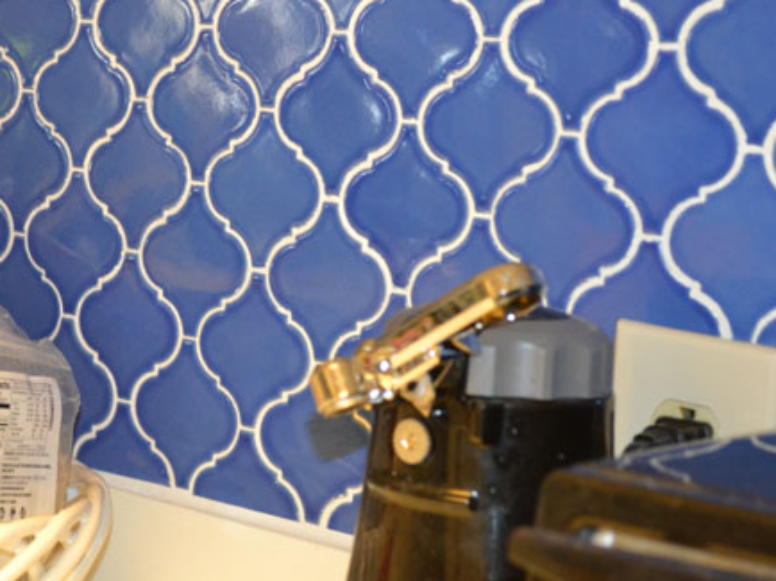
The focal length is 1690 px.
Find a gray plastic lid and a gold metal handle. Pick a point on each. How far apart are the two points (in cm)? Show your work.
Gray plastic lid: at (542, 360), depth ≈ 65.6 cm
Gold metal handle: at (422, 342), depth ≈ 64.0 cm
Difference in the image plane ≈ 4.9 cm
Depth difference = 65.6 - 64.0 = 1.6 cm
Total distance = sqrt(difference in the image plane^2 + depth difference^2) = sqrt(4.9^2 + 1.6^2) = 5.2 cm
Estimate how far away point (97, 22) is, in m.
0.922
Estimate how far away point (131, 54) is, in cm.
91.3
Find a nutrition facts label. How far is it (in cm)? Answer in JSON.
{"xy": [6, 447], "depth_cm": 81.3}
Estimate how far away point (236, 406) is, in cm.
89.2
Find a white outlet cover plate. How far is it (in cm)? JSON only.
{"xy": [694, 379], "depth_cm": 76.5}
